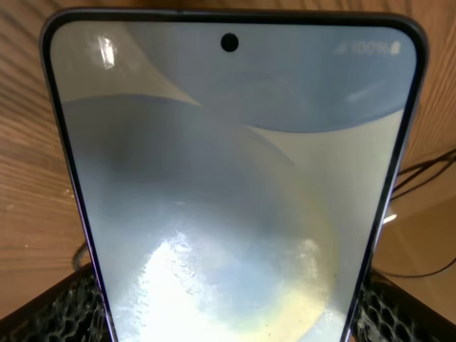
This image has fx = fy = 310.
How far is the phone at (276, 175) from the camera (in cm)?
7.2
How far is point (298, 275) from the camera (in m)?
0.085
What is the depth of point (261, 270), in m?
0.085
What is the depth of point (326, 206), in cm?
7.6
